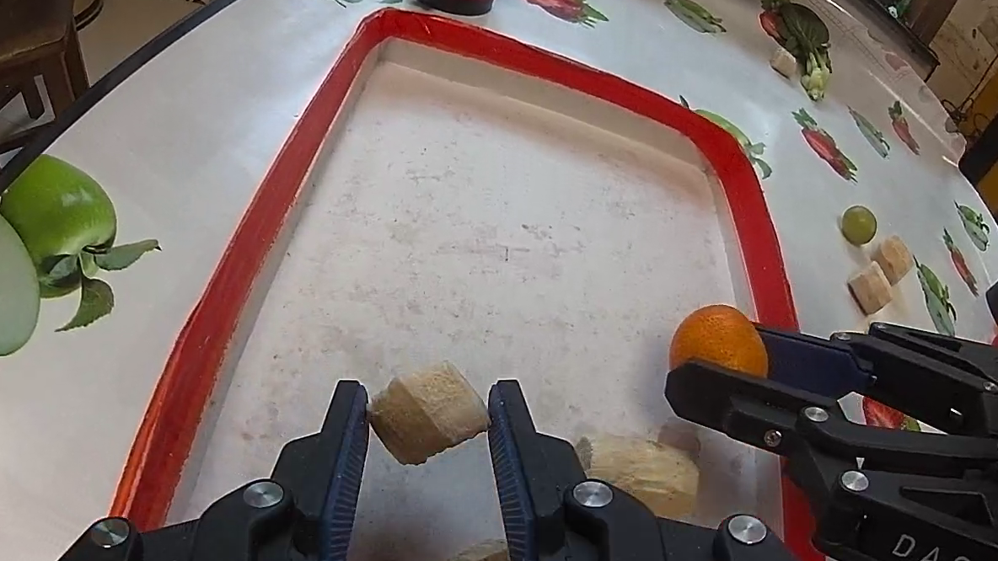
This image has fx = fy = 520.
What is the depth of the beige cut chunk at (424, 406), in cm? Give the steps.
True size ≈ 2.0 cm
Edges: (408, 374), (446, 450)
Apparent size = √((446 − 408)² + (450 − 374)²) = 85 px
Depth = focal length × true size ÷ apparent size = 520 × 2.0 ÷ 85 = 12.2 cm
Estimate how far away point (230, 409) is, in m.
0.138
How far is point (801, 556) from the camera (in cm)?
12.1
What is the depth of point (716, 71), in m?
0.359
